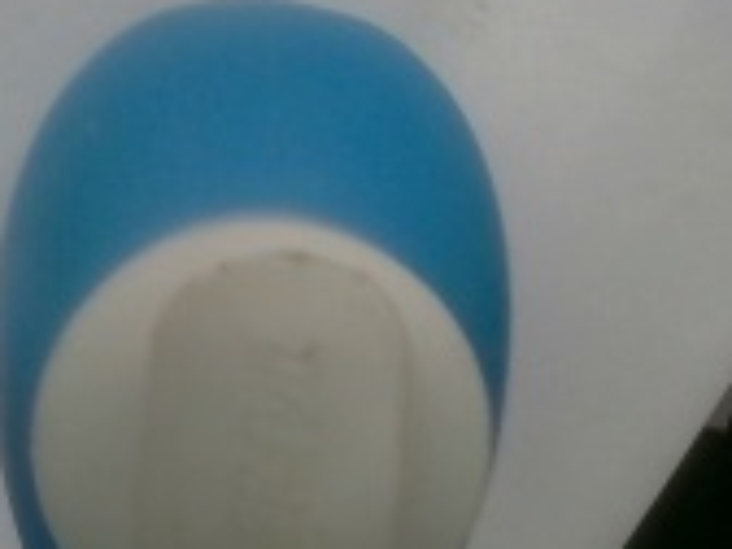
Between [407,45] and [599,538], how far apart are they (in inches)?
5.86

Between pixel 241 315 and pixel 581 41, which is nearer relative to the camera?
pixel 241 315

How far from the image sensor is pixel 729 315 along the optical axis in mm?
272

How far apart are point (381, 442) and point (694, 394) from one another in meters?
0.235

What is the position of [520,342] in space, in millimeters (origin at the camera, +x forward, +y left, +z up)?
(264, -42, -19)

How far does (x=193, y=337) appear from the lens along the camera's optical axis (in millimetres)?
57

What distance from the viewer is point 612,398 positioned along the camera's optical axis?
270 mm

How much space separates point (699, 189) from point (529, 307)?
0.181 ft

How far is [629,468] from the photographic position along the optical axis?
0.899ft

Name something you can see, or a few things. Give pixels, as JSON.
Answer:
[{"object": "bottle", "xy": [246, 106]}]

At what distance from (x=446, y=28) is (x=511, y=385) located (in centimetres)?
9.7

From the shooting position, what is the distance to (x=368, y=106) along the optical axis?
24.3 centimetres

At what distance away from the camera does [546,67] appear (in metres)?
0.254

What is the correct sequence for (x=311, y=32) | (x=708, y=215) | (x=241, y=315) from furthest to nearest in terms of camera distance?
(x=708, y=215), (x=311, y=32), (x=241, y=315)

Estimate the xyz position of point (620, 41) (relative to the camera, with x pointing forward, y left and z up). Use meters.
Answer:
(0.256, -0.065, 0.060)

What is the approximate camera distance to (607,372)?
0.883ft

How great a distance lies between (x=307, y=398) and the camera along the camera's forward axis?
0.057 meters

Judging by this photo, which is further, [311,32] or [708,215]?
[708,215]
